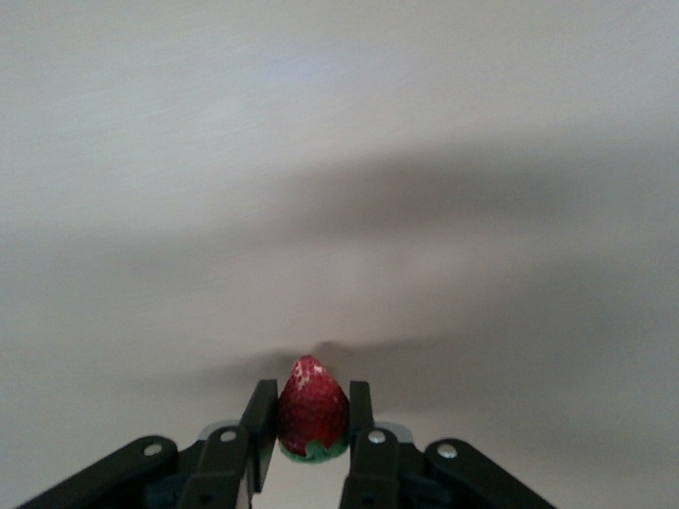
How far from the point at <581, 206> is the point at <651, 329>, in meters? The distance is about 0.061 meters.
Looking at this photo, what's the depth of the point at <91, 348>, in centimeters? About 18.3 centimeters from the camera.
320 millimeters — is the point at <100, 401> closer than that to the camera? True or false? true
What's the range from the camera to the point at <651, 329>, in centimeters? 16.6 centimeters or so.
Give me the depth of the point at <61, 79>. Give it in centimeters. 15.5 centimeters, roughly.
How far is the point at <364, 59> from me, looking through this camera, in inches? Estimated at 5.8 inches.
